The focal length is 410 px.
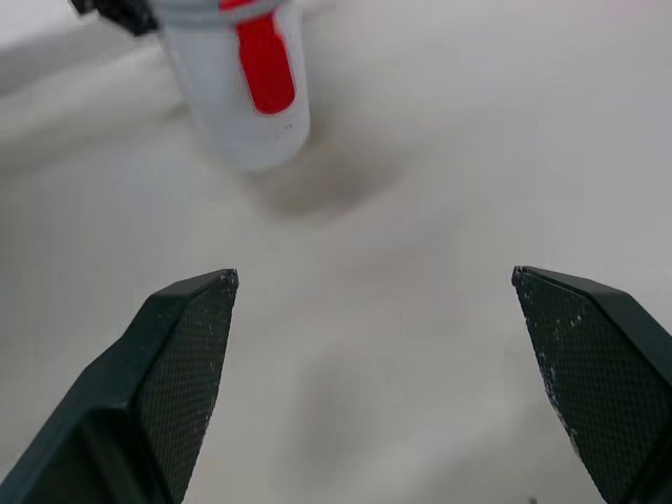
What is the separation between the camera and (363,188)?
17.6 cm

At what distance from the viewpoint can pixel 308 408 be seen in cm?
11.9

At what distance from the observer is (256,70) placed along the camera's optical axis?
0.422ft

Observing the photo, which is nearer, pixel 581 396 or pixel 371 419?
pixel 581 396

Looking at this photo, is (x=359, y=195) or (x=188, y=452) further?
(x=359, y=195)

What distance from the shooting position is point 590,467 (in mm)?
72

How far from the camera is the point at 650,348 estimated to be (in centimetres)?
6.1

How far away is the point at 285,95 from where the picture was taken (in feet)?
0.447

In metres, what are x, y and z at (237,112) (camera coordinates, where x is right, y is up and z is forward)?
(-0.035, 0.048, 0.141)

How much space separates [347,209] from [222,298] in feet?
0.292

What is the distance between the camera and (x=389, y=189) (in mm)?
171

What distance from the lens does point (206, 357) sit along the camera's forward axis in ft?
0.258

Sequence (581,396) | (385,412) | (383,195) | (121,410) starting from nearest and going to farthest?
(121,410) < (581,396) < (385,412) < (383,195)

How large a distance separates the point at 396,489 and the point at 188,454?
0.202 ft

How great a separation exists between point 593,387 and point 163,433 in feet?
0.234

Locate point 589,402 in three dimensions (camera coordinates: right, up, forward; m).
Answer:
(0.044, -0.027, 0.072)

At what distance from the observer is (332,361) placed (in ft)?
0.403

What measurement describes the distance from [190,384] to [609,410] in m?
0.070

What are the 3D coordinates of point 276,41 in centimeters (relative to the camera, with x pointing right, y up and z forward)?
(-1.9, 6.4, 12.3)

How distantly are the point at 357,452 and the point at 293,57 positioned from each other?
0.123 metres

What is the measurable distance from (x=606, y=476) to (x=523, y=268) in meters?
0.046

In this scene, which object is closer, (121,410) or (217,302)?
(121,410)

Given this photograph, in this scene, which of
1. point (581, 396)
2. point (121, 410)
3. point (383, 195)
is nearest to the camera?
point (121, 410)
